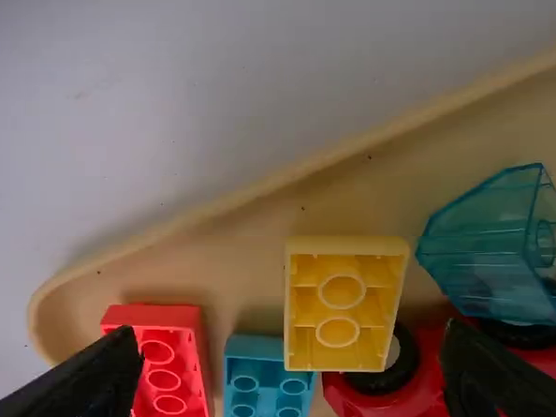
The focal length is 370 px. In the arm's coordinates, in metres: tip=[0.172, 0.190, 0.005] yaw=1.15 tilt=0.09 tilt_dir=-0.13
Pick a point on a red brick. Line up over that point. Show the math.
Red brick: pixel (168, 365)
Going straight down, the gripper lands at: (288, 308)
Gap right in the picture ≈ -0.045 m
Gap up in the picture ≈ -0.042 m
Picture right, in the arm's axes = (cos(yaw), sin(yaw)) = (cos(1.15), sin(1.15)) = (0.408, 0.913)
Picture up, in the arm's axes = (-sin(yaw), cos(yaw)) = (-0.913, 0.408)
Move = gap right × picture right + gap up × picture up = -0.045 × (0.408, 0.913) + (-0.042) × (-0.913, 0.408) = (0.020, -0.058) m
Goal = tip + move = (0.172, 0.190) + (0.020, -0.058) = (0.192, 0.132) m
Distance to move = √(0.020² + (-0.058)²) = 0.061 m
Lined up to begin with (within 0.02 m)? 0.061 ≥ 0.02, so no
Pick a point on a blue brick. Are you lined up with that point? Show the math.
Blue brick: pixel (266, 385)
Going straight down, the gripper lands at: (288, 308)
Gap right in the picture ≈ -0.008 m
Gap up in the picture ≈ -0.041 m
Picture right, in the arm's axes = (cos(yaw), sin(yaw)) = (cos(1.15), sin(1.15)) = (0.408, 0.913)
Picture up, in the arm's axes = (-sin(yaw), cos(yaw)) = (-0.913, 0.408)
Move = gap right × picture right + gap up × picture up = -0.008 × (0.408, 0.913) + (-0.041) × (-0.913, 0.408) = (0.034, -0.024) m
Goal = tip + move = (0.172, 0.190) + (0.034, -0.024) = (0.206, 0.166) m
Distance to move = √(0.034² + (-0.024)²) = 0.042 m
Lined up (within 0.02 m)? 0.042 ≥ 0.02, so no
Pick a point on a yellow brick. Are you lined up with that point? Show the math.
Yellow brick: pixel (345, 305)
Going straight down, the gripper lands at: (288, 308)
Gap right in the picture ≈ 0.016 m
Gap up in the picture ≈ 0.001 m
Picture right, in the arm's axes = (cos(yaw), sin(yaw)) = (cos(1.15), sin(1.15)) = (0.408, 0.913)
Picture up, in the arm's axes = (-sin(yaw), cos(yaw)) = (-0.913, 0.408)
Move = gap right × picture right + gap up × picture up = 0.016 × (0.408, 0.913) + 0.001 × (-0.913, 0.408) = (0.006, 0.015) m
Goal = tip + move = (0.172, 0.190) + (0.006, 0.015) = (0.178, 0.205) m
Distance to move = √(0.006² + 0.015²) = 0.016 m
Lined up (within 0.02 m)? 0.016 < 0.02, so yes
